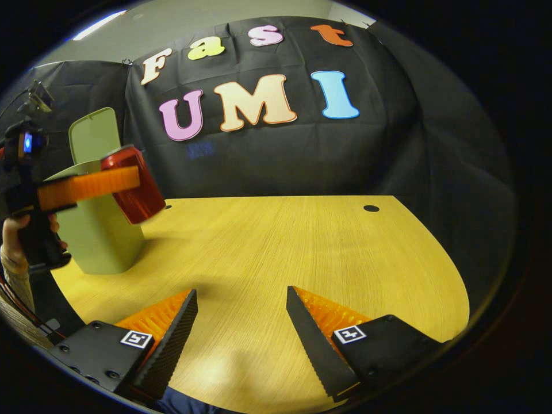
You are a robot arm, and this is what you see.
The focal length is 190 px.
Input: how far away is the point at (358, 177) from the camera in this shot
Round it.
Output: 79 centimeters
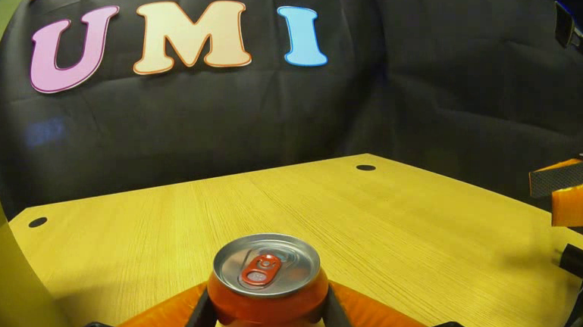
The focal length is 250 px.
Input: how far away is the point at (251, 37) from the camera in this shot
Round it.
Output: 64 centimeters
